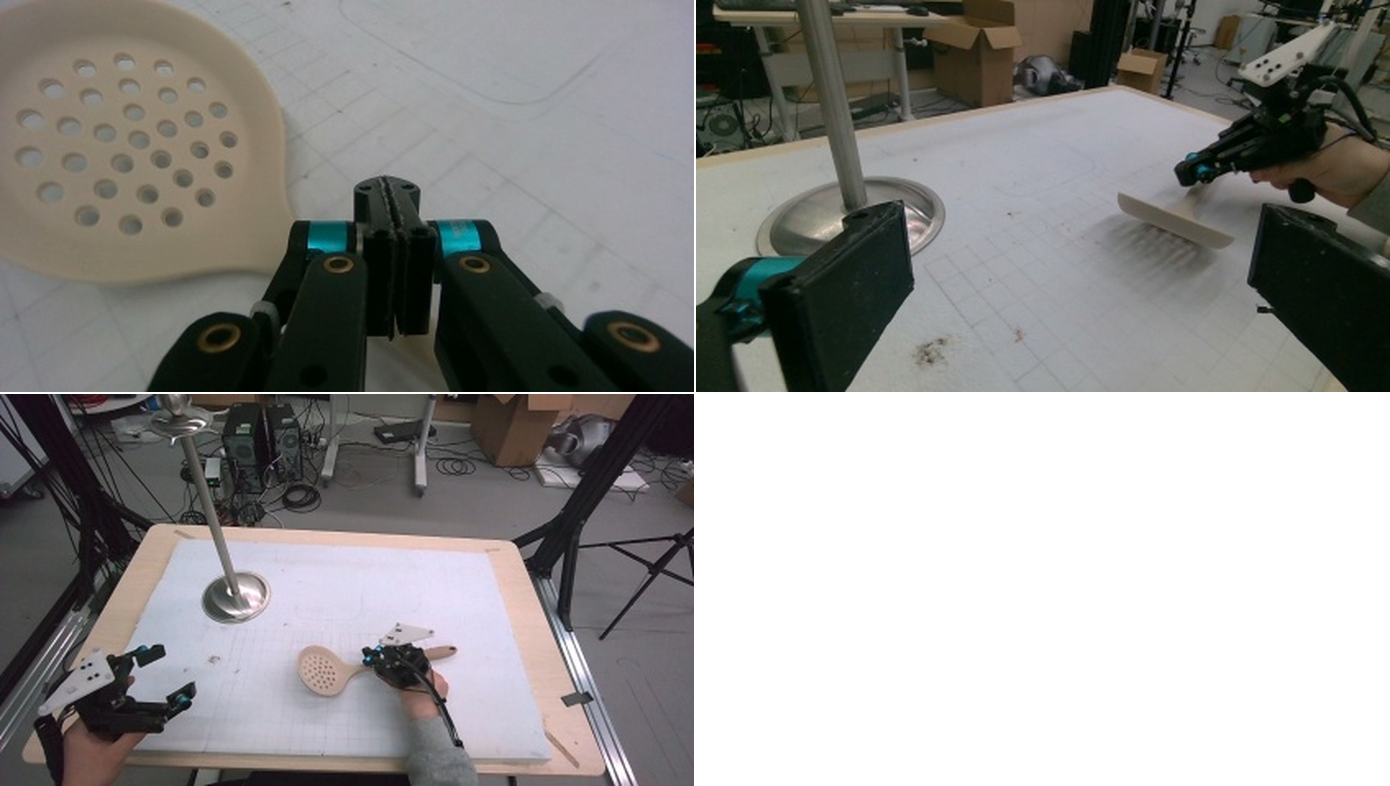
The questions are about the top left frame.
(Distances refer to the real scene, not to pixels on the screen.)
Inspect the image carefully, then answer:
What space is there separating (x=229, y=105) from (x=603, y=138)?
6.26 inches

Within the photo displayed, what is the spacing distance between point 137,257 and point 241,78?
75 mm

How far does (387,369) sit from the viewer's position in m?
0.105

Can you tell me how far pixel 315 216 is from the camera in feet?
0.444

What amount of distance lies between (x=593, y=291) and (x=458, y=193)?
0.179 ft

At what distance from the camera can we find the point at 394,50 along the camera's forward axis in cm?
19.5

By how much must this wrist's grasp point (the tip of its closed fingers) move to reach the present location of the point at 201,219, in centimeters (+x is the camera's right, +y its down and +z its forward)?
(-5.5, 0.1, 0.0)

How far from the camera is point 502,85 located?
0.176m

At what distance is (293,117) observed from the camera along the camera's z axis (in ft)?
0.546

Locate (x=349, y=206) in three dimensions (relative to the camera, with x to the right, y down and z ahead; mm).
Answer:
(1, 4, 137)

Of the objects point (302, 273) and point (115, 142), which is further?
point (115, 142)

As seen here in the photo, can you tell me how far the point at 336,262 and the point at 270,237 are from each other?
0.178 ft

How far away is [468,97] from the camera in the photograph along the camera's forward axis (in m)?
0.172

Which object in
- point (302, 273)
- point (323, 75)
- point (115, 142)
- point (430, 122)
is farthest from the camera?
point (323, 75)

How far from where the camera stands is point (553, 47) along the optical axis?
19.3 cm

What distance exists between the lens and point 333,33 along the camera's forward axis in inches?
8.07

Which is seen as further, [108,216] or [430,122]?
[430,122]

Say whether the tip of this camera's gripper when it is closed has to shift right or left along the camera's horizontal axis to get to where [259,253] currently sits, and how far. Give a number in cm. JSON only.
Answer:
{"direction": "left", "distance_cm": 3.8}

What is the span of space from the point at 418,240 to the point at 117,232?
98 millimetres

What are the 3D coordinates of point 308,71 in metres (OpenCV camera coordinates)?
(-0.020, -0.065, 0.186)

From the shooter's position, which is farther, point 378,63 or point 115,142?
point 378,63

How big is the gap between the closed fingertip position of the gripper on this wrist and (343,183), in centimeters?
3.5

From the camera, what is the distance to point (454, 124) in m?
0.161

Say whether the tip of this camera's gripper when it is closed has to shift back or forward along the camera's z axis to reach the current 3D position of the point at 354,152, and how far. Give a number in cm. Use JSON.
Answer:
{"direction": "forward", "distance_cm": 4.1}

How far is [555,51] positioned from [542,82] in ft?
0.098

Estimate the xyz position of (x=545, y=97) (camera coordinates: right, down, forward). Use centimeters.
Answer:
(9.6, -4.7, 17.0)

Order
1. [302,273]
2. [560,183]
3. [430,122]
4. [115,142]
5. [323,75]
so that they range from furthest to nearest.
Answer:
[323,75] > [430,122] > [560,183] > [115,142] > [302,273]
